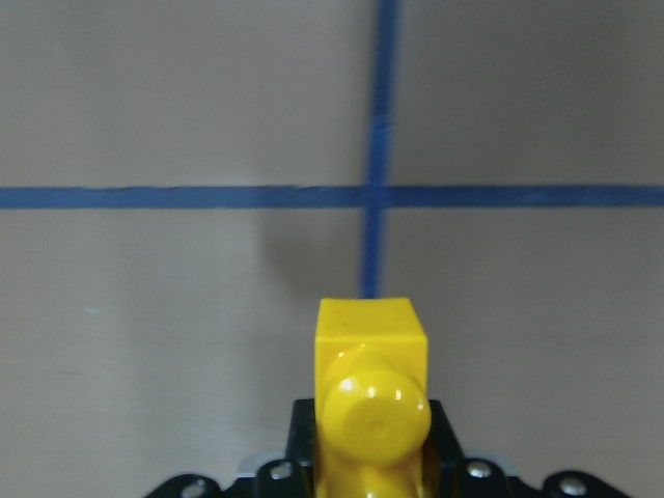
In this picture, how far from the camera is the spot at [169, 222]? about 20.9 cm
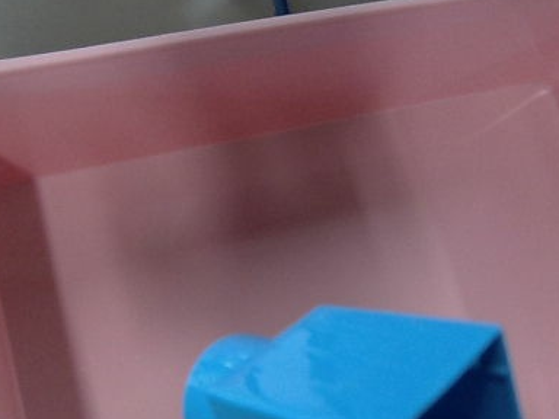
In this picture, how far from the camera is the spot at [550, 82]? about 38.5 cm
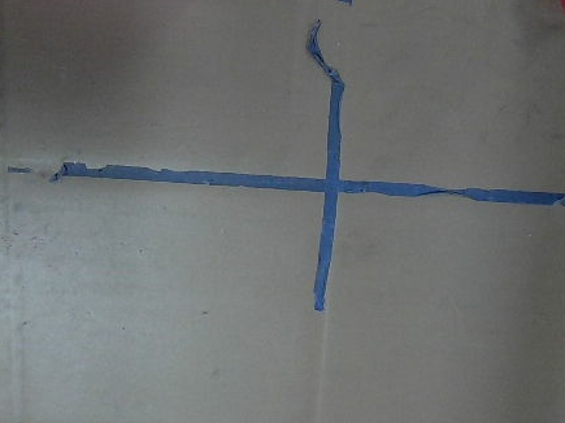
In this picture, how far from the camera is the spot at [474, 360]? about 49.1 cm
